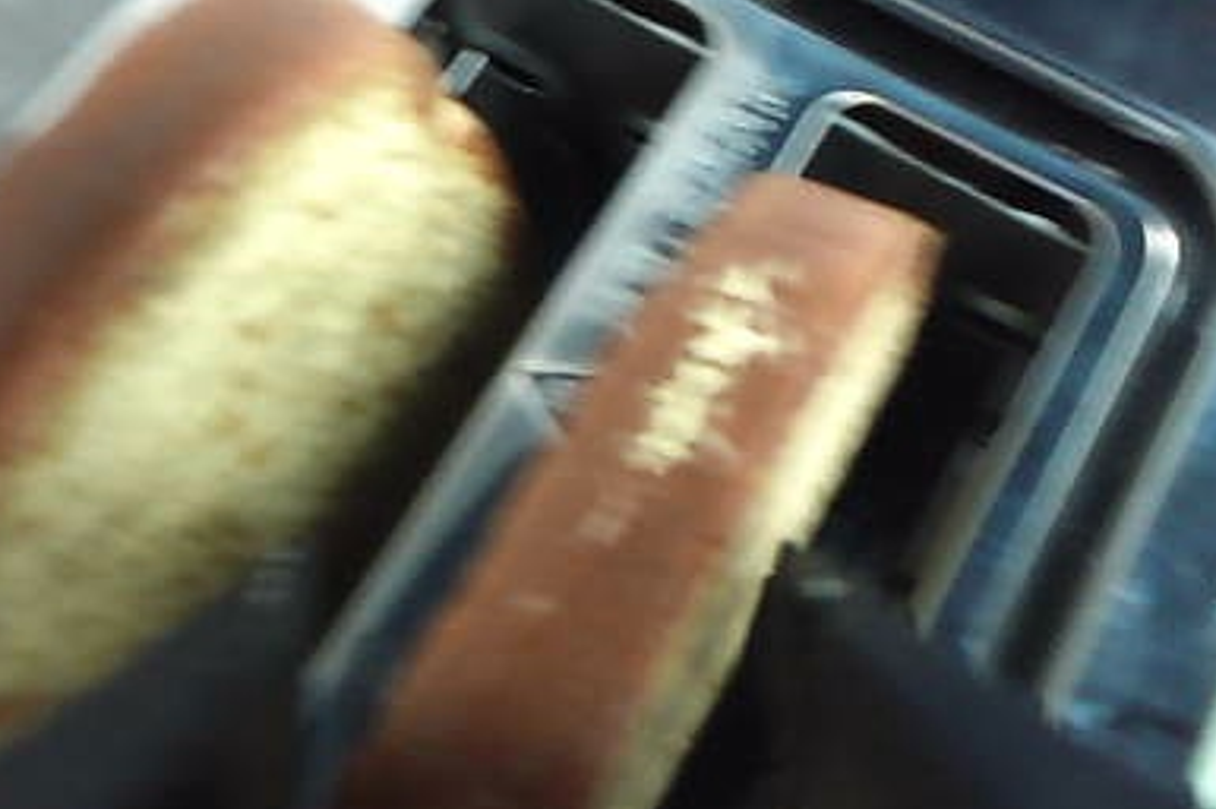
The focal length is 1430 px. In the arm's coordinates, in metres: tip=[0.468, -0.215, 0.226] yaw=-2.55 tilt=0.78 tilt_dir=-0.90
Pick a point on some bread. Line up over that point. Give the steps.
Bread: pixel (598, 620)
Going straight down, the gripper lands at: (541, 591)
Offset right in the picture ≈ 0.006 m
Offset up in the picture ≈ -0.005 m
Picture right, in the arm's axes = (cos(yaw), sin(yaw)) = (cos(-2.55), sin(-2.55)) = (-0.830, -0.558)
Picture up, in the arm's axes = (-sin(yaw), cos(yaw)) = (0.558, -0.830)
Move = offset right × picture right + offset up × picture up = 0.006 × (-0.830, -0.558) + (-0.005) × (0.558, -0.830) = (-0.008, 0.001) m
New position = tip + move = (0.468, -0.215) + (-0.008, 0.001) = (0.460, -0.214) m
Distance to move = √((-0.008)² + 0.001²) = 0.008 m
Lined up already (within 0.02 m)? 0.008 < 0.02, so yes
